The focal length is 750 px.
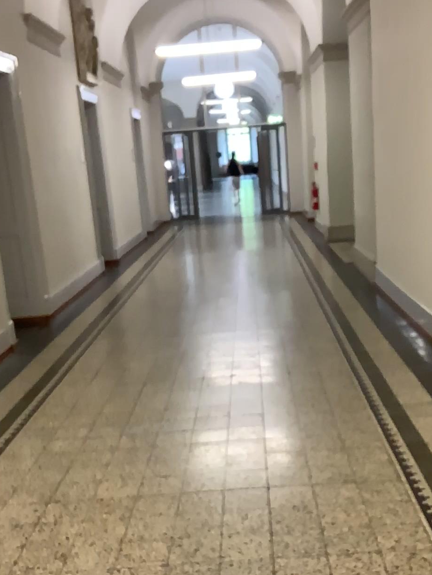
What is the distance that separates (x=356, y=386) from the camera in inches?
184

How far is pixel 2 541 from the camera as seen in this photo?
3.06 meters

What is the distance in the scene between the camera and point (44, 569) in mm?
2817

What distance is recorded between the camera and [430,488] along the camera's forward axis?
10.6 ft

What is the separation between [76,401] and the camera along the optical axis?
4.84 m

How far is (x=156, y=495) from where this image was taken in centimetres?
337

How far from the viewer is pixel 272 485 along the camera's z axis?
11.1ft

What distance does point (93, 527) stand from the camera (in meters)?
3.12
